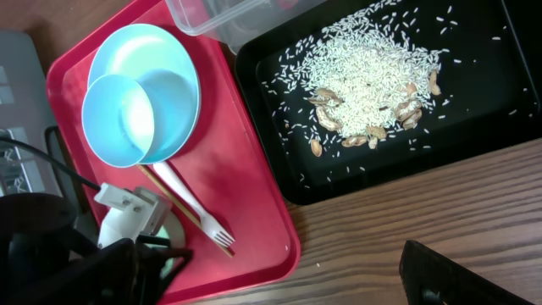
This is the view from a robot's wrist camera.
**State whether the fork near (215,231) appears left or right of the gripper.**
left

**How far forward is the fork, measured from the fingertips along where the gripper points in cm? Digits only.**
21.8

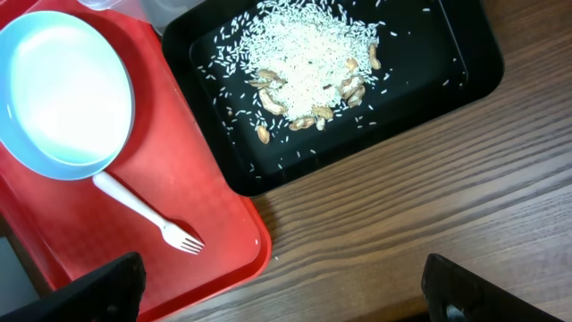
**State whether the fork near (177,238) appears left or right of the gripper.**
left

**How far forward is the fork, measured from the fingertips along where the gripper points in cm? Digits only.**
20.4

